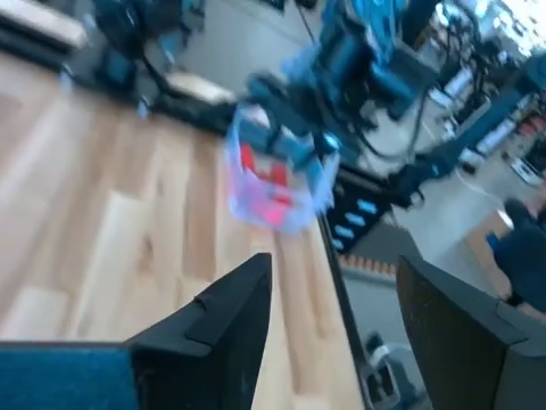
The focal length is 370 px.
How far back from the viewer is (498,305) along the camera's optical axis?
2.77 inches

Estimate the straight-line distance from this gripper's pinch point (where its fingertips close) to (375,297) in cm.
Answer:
185.0

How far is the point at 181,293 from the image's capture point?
0.408m

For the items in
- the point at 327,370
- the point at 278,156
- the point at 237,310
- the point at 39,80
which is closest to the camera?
the point at 237,310

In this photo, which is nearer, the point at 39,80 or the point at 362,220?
the point at 39,80

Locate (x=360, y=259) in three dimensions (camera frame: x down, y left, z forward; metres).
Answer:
(0.295, -0.477, 1.977)

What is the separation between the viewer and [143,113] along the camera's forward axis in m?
0.590

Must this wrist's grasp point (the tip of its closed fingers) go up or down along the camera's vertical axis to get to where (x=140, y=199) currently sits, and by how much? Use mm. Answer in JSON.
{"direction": "up", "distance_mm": 26}

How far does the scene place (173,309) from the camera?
1.285ft

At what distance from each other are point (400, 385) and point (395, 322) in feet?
4.931

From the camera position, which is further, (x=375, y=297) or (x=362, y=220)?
(x=375, y=297)

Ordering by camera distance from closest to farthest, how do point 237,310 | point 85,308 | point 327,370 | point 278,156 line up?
1. point 237,310
2. point 85,308
3. point 327,370
4. point 278,156

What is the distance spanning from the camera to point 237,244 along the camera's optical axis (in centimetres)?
49.8

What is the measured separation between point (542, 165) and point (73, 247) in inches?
206.07

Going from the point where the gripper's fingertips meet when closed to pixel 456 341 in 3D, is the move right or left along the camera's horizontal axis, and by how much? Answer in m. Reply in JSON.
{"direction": "right", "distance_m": 0.017}

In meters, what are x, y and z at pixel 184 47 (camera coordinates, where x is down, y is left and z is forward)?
(-0.249, 0.138, 0.597)

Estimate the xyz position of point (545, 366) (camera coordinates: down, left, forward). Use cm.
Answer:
(2.3, -3.9, 4.9)

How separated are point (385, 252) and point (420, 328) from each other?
2175mm

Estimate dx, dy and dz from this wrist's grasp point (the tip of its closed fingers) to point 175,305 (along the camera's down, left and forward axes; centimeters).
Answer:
(8.6, 12.1, 28.8)

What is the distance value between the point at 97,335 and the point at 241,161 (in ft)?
1.052

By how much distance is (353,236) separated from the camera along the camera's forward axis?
853 mm

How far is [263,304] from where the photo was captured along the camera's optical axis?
0.089 metres

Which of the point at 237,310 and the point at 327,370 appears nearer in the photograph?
the point at 237,310

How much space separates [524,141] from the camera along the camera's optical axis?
4313mm

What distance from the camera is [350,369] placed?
44.6 cm

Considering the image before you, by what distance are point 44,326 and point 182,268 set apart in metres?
0.141

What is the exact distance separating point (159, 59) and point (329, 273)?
0.424m
